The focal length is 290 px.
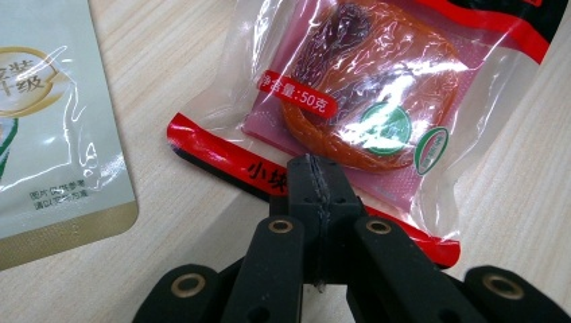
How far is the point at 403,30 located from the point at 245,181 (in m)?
0.075

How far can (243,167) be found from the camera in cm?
11.0

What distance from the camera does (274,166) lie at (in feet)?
0.354

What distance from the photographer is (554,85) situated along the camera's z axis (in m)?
0.146

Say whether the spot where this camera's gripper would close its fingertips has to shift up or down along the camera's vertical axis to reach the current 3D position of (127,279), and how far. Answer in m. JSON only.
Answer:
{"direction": "down", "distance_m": 0.033}

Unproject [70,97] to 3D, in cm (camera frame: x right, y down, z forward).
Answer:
(-8.4, -2.5, 11.3)

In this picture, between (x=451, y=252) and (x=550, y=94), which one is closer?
(x=451, y=252)

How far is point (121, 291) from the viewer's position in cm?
9.9

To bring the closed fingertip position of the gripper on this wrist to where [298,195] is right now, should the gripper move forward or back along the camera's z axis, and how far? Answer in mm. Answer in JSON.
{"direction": "back", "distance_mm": 38}

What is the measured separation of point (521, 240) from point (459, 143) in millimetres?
47

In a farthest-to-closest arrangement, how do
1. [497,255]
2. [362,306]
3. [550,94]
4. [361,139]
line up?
[550,94]
[497,255]
[361,139]
[362,306]

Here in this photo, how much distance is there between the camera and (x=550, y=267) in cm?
11.8

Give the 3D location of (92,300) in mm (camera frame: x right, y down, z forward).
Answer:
(-65, 47, 97)

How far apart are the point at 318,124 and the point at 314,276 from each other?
4.7 centimetres

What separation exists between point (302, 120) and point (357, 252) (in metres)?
0.049

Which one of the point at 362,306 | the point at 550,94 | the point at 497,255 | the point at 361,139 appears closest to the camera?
the point at 362,306

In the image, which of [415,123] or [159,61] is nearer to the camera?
[415,123]

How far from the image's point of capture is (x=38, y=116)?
0.355 ft

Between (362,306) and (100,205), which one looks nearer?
(362,306)

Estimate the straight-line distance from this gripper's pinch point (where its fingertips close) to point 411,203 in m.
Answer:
0.041

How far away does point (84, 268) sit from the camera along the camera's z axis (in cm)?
9.9

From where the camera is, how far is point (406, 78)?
0.095m

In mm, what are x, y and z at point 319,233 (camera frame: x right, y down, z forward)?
(8, 18, 72)

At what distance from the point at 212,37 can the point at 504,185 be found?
145 mm

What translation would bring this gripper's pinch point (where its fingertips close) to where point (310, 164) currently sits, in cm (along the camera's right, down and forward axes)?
(-0.2, -0.7, -2.4)

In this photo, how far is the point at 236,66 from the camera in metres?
0.129

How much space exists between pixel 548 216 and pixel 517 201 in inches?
0.56
